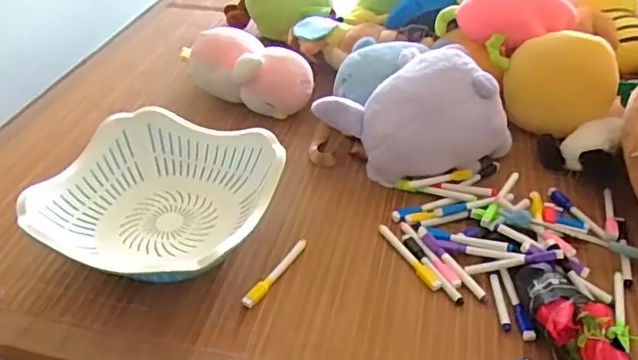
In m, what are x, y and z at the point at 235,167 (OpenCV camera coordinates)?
(-0.112, -0.017, 0.738)

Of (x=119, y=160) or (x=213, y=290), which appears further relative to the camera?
(x=119, y=160)

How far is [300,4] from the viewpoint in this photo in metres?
1.073

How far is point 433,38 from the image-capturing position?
94.8 centimetres

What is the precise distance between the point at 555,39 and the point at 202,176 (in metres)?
0.538

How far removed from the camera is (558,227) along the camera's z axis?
26.33 inches

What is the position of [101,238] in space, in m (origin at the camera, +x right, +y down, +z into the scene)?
(-0.260, 0.070, 0.660)

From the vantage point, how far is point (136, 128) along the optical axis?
0.752m

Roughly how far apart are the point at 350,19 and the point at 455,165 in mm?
432

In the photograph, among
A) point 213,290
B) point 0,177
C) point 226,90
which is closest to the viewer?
point 213,290

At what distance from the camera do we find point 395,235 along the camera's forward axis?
0.686 m

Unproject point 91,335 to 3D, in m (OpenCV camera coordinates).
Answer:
(-0.248, 0.169, 0.601)

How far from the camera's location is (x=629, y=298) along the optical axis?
0.619 metres

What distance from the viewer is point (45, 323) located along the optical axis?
0.612 meters

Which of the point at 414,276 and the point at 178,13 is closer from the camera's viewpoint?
the point at 414,276

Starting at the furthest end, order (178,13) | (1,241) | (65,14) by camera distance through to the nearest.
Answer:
(65,14) → (178,13) → (1,241)

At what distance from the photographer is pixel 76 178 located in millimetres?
695

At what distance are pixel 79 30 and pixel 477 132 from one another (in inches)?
61.91

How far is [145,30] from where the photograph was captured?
3.817ft

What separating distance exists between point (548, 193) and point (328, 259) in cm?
32.4

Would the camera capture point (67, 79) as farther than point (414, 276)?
Yes

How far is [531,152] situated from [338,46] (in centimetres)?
37.7

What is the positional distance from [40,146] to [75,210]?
0.842 ft
